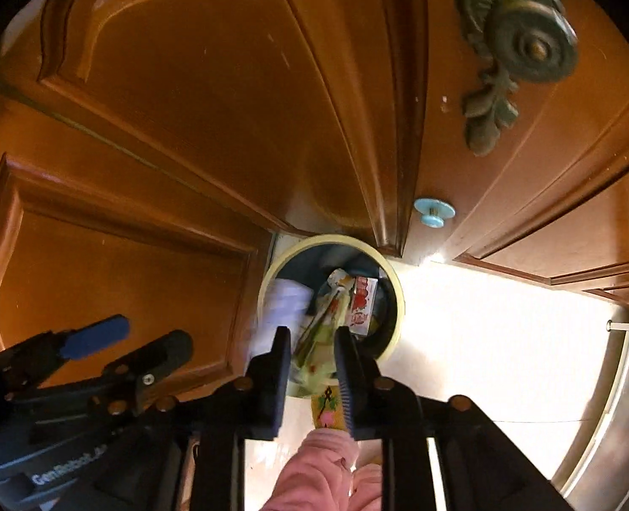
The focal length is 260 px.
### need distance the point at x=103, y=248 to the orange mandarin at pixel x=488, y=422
The camera can't see the orange mandarin from here.

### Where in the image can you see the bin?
x=400, y=297

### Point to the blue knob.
x=433, y=210

